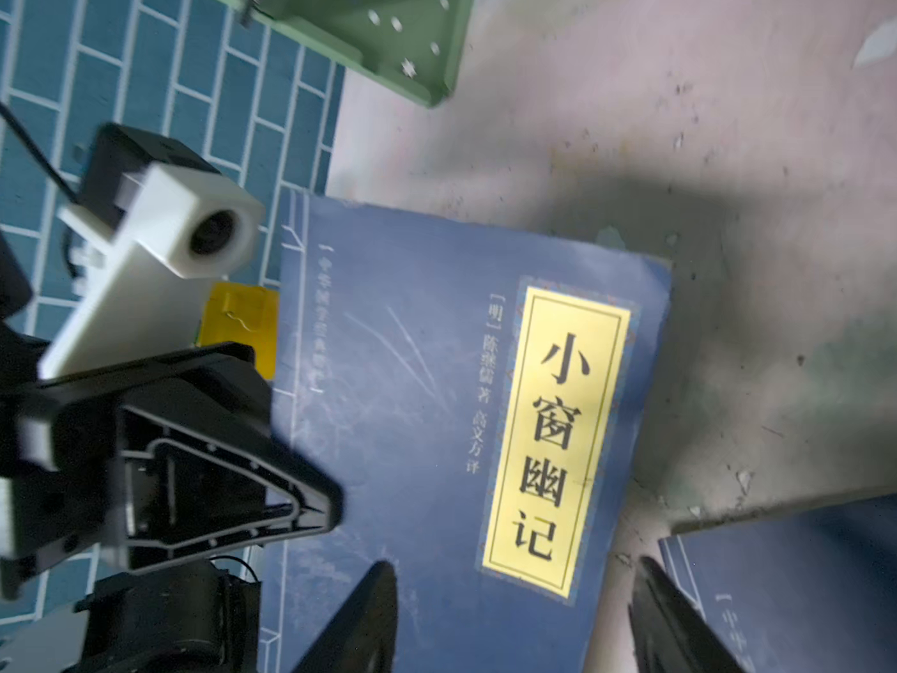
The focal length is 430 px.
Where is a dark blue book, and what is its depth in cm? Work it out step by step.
Pixel: (467, 344)
Opposite edges: (273, 433), (622, 494)
Apparent size = sqrt((622 - 273)^2 + (494 - 433)^2) = 354 px
Real size: about 11.0 cm
Distance from the camera = focal length * real size / apparent size = 430 * 11.0 / 354 = 13.4 cm
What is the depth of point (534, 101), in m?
0.24
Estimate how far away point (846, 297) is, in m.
0.12
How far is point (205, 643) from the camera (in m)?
0.28
